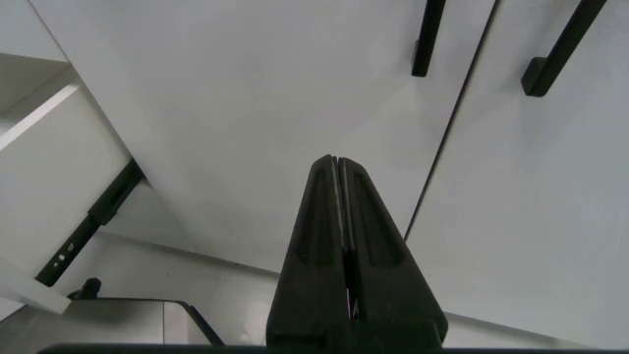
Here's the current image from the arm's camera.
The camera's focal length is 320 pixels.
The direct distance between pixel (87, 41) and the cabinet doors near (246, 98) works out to 156mm.
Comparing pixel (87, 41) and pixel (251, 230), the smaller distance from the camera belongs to pixel (87, 41).
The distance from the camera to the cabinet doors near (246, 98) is 310mm.
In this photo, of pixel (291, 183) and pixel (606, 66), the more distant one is pixel (291, 183).
